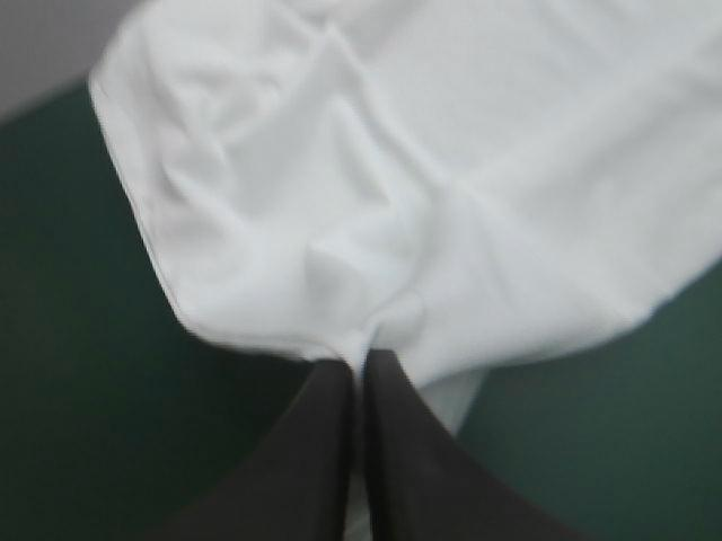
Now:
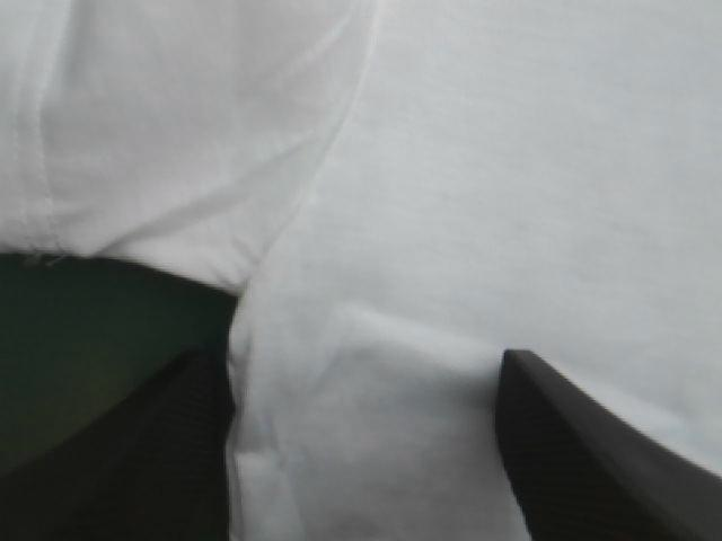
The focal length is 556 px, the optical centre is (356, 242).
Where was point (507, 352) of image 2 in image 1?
on the gripper
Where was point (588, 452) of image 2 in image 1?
on the gripper
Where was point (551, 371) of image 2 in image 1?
on the gripper
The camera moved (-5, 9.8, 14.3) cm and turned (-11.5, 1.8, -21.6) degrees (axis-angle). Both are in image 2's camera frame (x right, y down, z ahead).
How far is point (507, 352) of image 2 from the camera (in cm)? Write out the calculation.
In image 1: it moves with the camera, so can't triangulate
Depth ≈ 11.6 cm
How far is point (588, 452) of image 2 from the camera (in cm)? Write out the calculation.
In image 1: it moves with the camera, so can't triangulate
Depth ≈ 7.9 cm
